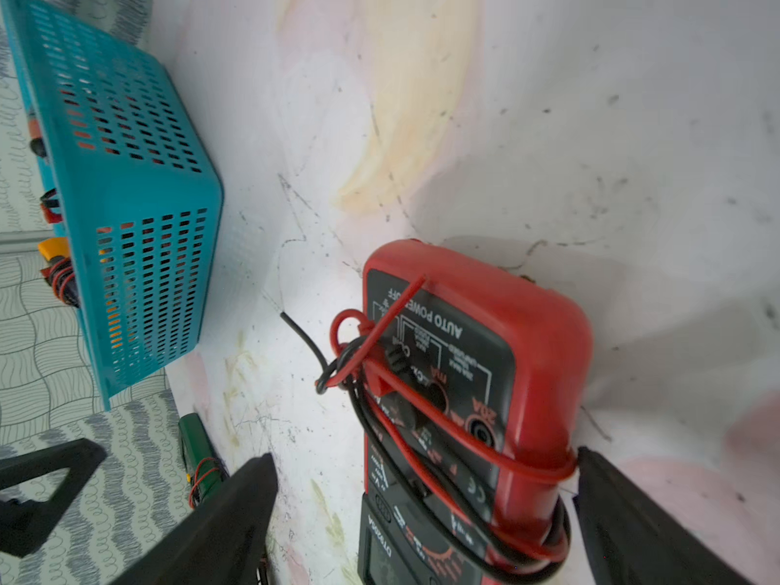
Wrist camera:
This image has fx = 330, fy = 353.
How much more forward travel do the fingers need to be level with the turquoise basket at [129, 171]? Report lengths in centimeters. Number only.
=> 17.9
Estimate the left/right move needed to align the gripper with the turquoise basket. Report lengths in centimeters.
=> left 20.9
Is moving up or moving down in the wrist cam view what aims the gripper at the turquoise basket?
=> up
